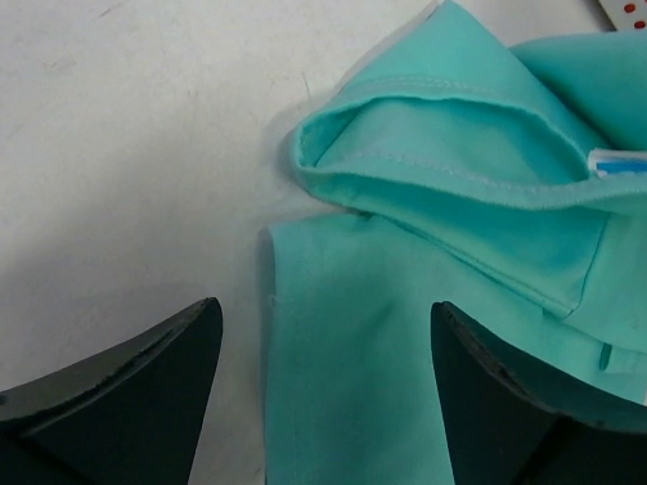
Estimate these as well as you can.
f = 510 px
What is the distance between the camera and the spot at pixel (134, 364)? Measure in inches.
3.7 inches
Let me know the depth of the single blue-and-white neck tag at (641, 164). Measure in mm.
184 millimetres
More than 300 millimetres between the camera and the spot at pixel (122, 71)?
nope
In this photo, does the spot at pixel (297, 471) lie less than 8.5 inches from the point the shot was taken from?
yep
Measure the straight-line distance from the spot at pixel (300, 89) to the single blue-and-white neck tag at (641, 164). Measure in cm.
13.0 centimetres
